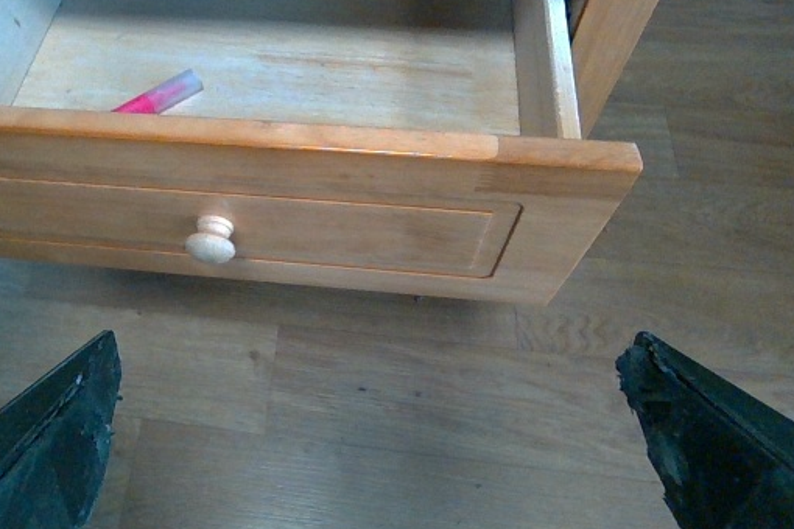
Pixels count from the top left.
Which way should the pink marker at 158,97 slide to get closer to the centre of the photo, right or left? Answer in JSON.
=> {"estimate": "right"}
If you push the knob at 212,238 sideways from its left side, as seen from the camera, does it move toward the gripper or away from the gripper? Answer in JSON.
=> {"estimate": "toward the gripper"}
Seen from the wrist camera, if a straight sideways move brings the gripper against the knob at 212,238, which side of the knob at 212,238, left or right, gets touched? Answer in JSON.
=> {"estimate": "right"}
